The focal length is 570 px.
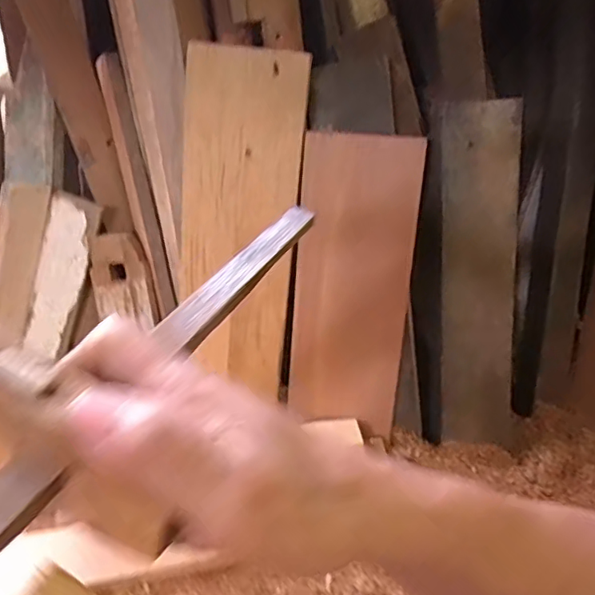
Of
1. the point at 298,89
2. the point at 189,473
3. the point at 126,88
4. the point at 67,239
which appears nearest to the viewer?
the point at 189,473

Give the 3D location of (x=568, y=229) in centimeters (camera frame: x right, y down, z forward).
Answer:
(57.3, -14.5, 120.1)

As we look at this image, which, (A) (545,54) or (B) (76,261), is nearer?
(A) (545,54)

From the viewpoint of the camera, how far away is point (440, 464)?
3.753 ft

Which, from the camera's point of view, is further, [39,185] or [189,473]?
[39,185]

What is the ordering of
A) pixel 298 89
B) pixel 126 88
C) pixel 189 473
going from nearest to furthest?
pixel 189 473 < pixel 298 89 < pixel 126 88

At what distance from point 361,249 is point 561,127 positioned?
0.504 metres

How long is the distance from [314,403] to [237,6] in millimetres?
738

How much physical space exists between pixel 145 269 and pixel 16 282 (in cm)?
28.4

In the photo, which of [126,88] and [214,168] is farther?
[126,88]

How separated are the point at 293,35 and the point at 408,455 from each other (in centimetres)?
81.3

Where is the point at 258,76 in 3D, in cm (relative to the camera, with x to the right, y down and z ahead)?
(-6.4, -36.6, 94.0)

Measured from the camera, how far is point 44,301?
1286 mm

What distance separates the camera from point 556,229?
1.219m

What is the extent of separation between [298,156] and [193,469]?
86.3 cm

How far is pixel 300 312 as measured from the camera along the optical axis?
42.97 inches

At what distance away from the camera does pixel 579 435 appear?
4.069 ft

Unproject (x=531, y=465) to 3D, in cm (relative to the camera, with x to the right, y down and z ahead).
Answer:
(46.3, 33.1, 112.3)

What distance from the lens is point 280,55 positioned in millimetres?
924

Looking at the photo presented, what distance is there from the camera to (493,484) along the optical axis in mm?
1122

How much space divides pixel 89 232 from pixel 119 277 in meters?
0.119

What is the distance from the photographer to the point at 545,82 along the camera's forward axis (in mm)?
1192

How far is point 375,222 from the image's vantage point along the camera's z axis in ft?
3.444
